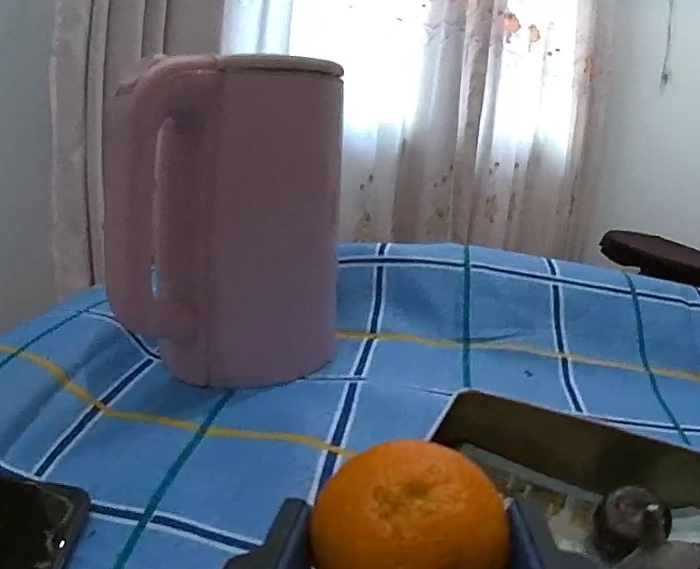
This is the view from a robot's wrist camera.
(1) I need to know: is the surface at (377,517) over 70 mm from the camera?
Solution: yes
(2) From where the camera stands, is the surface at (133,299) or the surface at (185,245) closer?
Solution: the surface at (133,299)
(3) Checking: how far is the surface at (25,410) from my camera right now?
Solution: 256 mm
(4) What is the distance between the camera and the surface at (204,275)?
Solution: 306 mm
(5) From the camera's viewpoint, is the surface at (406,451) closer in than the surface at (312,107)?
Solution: yes
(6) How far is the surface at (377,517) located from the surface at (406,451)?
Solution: 19 mm
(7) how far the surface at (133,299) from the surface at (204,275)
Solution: 54 mm
